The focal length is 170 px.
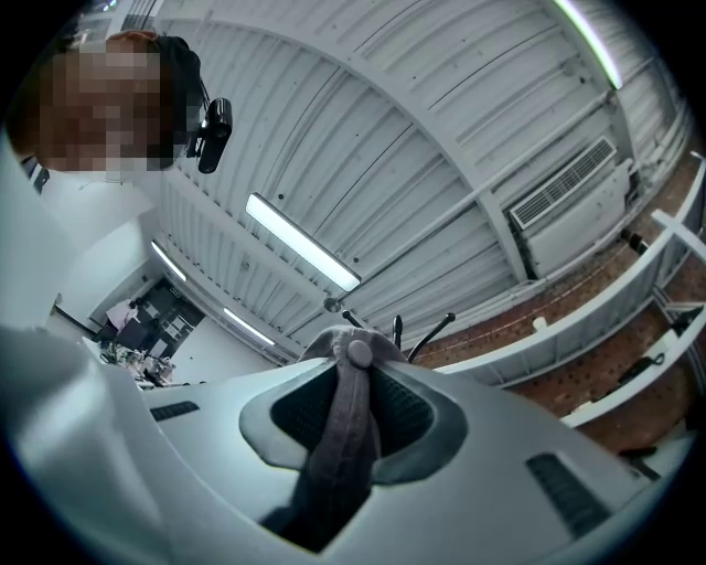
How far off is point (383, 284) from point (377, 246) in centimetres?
49.7

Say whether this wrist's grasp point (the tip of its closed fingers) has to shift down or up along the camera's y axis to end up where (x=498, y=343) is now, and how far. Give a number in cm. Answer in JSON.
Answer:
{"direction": "down", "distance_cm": 51.6}

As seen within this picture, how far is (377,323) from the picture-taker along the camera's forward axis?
244.9 cm

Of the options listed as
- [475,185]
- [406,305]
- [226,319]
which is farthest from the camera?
[226,319]

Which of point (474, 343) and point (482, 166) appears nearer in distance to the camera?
point (482, 166)

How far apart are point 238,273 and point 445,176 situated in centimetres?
316.2

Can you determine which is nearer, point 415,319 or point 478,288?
point 478,288

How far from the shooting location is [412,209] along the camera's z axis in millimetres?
1341

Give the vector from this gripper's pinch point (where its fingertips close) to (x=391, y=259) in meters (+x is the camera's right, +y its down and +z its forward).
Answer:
(0.365, -0.253, 1.447)

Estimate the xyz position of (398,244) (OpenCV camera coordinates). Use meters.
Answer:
(0.445, -0.358, 1.582)

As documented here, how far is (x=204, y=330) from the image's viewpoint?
3.639 meters

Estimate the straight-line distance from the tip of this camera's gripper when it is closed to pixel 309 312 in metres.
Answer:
2.757

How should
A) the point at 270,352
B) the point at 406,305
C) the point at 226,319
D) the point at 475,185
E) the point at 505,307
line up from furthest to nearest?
the point at 270,352
the point at 226,319
the point at 406,305
the point at 505,307
the point at 475,185

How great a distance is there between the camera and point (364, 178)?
127.0cm

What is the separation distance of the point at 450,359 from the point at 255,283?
118.10 inches

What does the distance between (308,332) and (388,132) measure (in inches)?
129.85

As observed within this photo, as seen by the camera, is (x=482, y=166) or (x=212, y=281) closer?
(x=482, y=166)

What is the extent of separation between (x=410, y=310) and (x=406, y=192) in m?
1.445

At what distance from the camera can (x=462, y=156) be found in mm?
827

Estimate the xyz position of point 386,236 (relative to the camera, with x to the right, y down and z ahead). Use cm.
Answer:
(32.1, -42.8, 156.3)

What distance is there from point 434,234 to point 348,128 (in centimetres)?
117.5

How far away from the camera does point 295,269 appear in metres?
2.131

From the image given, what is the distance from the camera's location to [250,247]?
1.844 meters

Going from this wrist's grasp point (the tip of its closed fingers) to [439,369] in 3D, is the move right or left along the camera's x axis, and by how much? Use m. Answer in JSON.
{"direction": "right", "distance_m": 0.561}

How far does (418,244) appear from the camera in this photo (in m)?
1.533

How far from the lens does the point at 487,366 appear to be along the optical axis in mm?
751

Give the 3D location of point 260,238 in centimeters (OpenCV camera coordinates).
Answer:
(-120.1, -54.5, 196.2)
